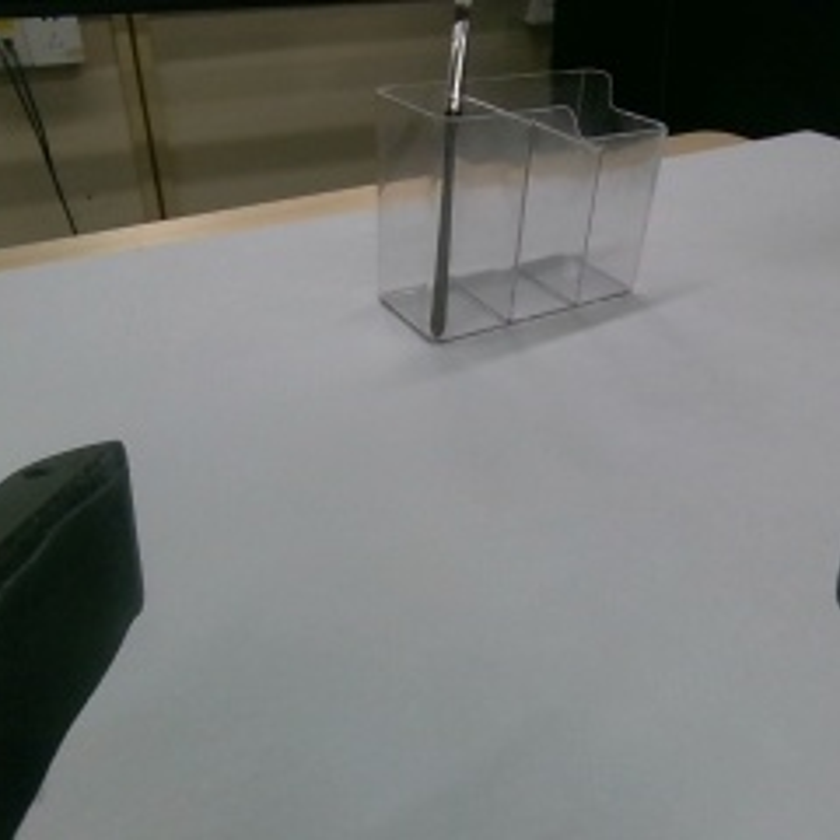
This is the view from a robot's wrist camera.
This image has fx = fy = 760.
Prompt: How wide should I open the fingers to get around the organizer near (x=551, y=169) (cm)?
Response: 13.2cm

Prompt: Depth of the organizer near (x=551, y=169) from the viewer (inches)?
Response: 12.9in

